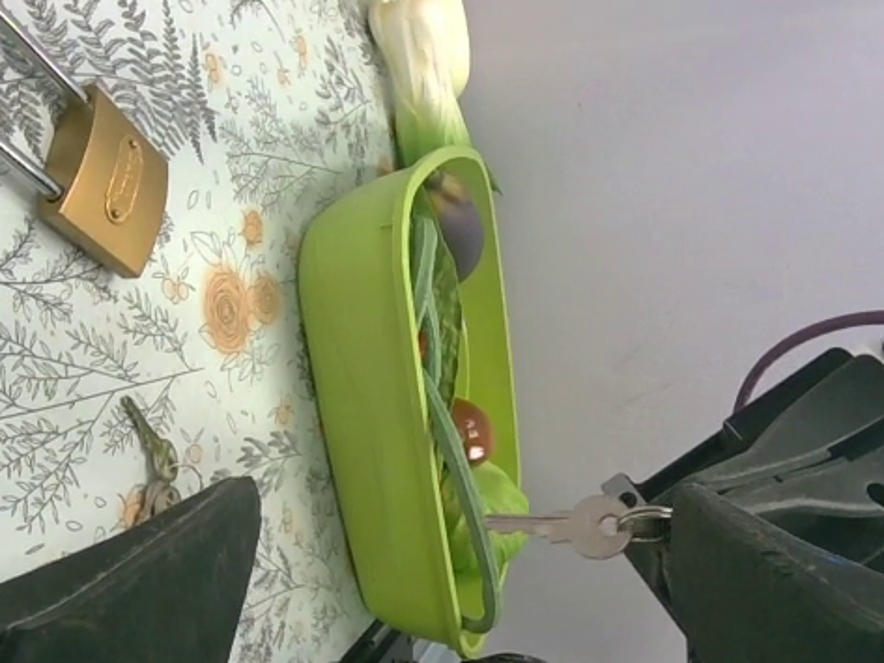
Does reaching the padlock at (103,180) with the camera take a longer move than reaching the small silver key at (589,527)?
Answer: Yes
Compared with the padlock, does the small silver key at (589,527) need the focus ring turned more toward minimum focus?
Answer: Yes
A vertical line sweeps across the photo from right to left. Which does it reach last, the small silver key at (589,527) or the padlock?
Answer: The padlock
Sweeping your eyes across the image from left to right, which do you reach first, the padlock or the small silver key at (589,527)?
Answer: The padlock
